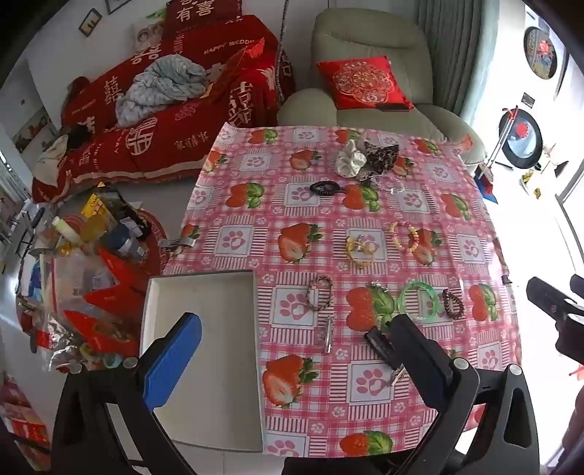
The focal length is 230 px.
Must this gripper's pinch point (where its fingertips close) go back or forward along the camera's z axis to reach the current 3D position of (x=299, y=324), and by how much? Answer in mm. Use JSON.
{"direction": "forward", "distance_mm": 215}

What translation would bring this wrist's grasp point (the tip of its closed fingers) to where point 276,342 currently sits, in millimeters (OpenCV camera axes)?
(-29, 112, 202)

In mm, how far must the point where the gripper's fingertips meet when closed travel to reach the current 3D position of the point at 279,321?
235

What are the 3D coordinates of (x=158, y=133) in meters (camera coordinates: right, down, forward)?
(-0.795, -0.679, 1.018)

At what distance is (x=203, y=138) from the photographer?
3.439ft

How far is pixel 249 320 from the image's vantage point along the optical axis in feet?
1.14

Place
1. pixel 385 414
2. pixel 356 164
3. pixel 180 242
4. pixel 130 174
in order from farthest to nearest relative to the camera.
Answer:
pixel 130 174, pixel 356 164, pixel 180 242, pixel 385 414

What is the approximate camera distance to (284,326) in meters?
0.34

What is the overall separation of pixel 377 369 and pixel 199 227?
44.3cm

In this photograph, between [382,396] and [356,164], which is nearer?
[382,396]

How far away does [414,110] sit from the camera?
86.6 centimetres

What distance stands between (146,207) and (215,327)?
1.27 metres

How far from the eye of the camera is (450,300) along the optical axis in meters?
0.34

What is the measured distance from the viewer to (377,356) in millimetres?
310

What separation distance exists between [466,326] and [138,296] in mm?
744

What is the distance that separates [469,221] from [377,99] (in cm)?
81.3

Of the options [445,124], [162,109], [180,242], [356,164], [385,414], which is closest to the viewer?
[385,414]

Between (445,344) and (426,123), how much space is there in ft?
3.15

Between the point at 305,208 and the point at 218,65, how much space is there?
1.46 meters

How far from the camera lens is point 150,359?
68 millimetres

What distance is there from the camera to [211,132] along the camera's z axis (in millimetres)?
1028

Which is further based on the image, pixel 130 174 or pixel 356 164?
pixel 130 174

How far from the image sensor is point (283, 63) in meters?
1.18

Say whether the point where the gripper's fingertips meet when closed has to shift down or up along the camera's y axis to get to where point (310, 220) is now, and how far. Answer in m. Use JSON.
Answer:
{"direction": "up", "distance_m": 0.094}

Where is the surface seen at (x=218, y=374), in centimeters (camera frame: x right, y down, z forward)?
(-12.1, 19.8, 30.4)

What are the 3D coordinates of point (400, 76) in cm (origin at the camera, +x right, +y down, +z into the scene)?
(60.4, -98.6, 89.7)

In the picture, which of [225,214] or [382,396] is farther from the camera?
[225,214]
